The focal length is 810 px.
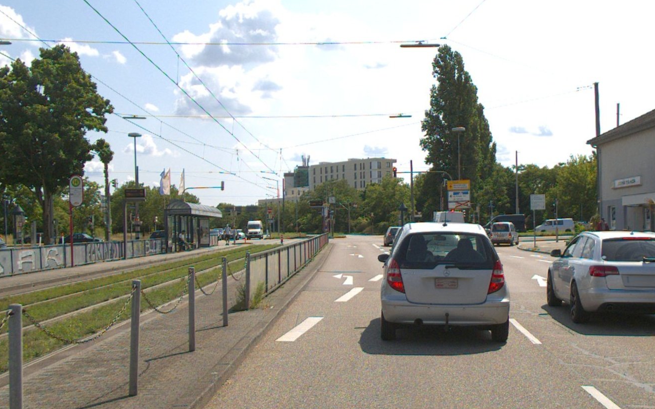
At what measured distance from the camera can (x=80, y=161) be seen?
188 ft

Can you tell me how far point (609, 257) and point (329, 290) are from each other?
8563 mm

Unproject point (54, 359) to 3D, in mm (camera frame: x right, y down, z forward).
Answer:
(-3344, 1812, 10066)

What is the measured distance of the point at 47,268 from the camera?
1193 inches

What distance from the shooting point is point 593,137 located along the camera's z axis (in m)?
52.8

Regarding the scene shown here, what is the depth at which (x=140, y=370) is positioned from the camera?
321 inches

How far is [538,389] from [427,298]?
2.89m

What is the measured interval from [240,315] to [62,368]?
4.78 metres

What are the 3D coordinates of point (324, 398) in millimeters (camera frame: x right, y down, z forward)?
(-32, 1658, 7212)

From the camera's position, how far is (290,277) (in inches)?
847

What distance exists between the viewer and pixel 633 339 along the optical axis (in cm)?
1088

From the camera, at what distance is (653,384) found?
308 inches

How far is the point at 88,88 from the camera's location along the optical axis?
2232 inches

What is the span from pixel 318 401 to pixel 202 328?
461 centimetres

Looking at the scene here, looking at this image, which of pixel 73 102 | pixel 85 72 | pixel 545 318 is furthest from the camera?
pixel 85 72

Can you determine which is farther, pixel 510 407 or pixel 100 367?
pixel 100 367

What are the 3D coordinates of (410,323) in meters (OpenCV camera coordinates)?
(1.06, 1.46, 10.29)

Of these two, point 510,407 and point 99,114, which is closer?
point 510,407

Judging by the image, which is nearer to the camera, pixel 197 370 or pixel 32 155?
pixel 197 370

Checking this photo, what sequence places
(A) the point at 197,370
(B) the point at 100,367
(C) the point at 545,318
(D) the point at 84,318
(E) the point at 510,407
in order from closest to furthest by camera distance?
(E) the point at 510,407, (A) the point at 197,370, (B) the point at 100,367, (C) the point at 545,318, (D) the point at 84,318

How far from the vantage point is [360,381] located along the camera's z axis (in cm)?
795

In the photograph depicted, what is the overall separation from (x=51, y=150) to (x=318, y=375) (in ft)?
159

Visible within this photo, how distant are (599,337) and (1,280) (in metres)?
19.4
